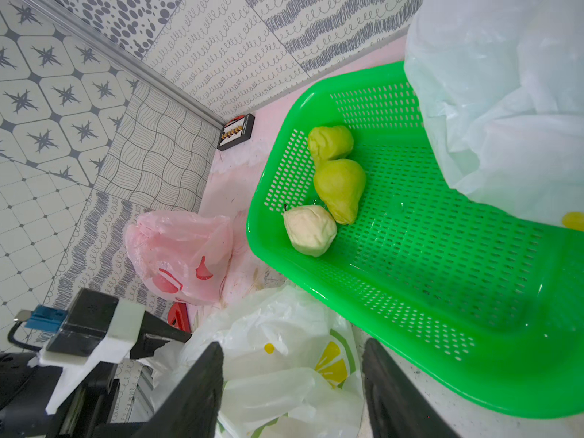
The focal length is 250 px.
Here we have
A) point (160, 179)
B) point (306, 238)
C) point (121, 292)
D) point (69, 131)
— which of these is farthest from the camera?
point (160, 179)

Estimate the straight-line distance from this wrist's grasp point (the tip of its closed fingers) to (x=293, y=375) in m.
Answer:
0.182

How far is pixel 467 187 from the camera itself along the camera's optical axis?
191 millimetres

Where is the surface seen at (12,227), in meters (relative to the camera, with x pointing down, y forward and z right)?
(0.016, 0.504, -0.581)

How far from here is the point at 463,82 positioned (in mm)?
215

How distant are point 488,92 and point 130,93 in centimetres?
79.5

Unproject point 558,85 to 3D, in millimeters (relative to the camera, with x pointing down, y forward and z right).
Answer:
(-78, 152, 167)

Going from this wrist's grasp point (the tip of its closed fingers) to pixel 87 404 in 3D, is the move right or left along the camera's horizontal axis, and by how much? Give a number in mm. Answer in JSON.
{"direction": "left", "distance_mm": 177}

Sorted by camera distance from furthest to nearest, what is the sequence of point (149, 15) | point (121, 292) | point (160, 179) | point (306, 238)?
point (160, 179), point (121, 292), point (149, 15), point (306, 238)

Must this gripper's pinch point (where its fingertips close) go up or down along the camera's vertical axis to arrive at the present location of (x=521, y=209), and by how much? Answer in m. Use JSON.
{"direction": "up", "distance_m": 0.055}

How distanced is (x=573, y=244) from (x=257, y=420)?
0.313 meters

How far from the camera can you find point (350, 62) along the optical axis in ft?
1.655

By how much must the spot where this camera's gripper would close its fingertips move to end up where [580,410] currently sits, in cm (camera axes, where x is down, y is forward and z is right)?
(4.8, 4.0, 15.6)

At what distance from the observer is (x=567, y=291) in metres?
0.197

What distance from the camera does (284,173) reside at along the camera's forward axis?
407 mm

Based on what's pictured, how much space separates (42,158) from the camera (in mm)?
536

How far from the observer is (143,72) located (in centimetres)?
66.9

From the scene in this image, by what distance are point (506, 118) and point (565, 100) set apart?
28mm

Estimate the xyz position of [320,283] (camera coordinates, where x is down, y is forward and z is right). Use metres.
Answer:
(0.066, 0.271, 0.031)

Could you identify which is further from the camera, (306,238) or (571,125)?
(306,238)

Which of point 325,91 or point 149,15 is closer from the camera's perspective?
point 325,91

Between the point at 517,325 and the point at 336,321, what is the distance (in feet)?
0.558

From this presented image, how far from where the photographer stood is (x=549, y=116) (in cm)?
15.5

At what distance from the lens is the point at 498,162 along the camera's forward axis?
0.171 meters

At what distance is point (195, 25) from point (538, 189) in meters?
0.636

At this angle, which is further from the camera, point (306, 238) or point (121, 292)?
point (121, 292)

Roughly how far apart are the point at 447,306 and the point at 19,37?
2.987ft
